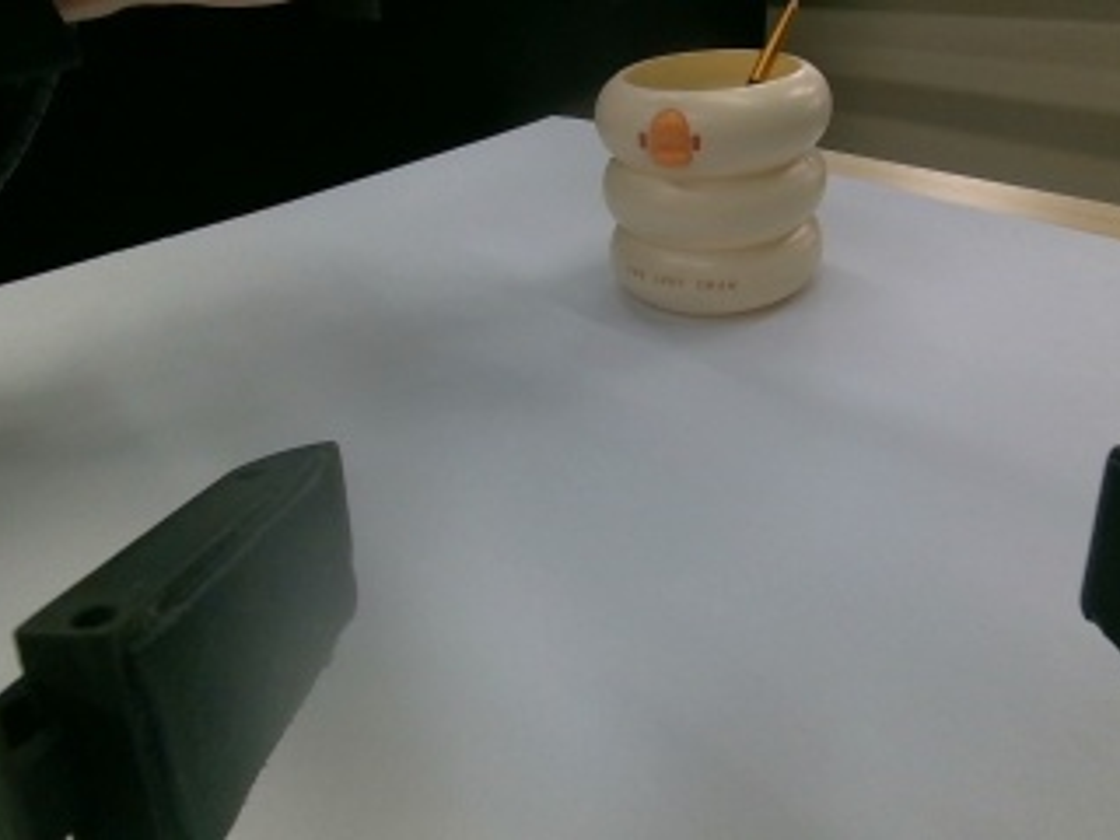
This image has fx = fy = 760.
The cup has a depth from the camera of 30.5 cm.
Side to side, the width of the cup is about 9.7 cm.
